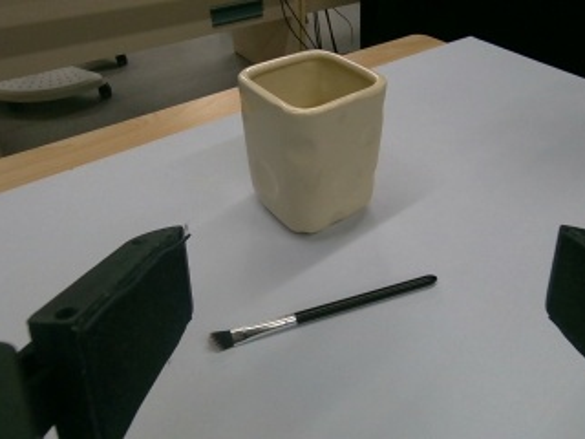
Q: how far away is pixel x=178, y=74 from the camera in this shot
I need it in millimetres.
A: 1970 mm
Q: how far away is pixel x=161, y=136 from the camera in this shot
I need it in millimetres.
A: 450 mm
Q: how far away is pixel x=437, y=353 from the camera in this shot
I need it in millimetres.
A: 231 mm
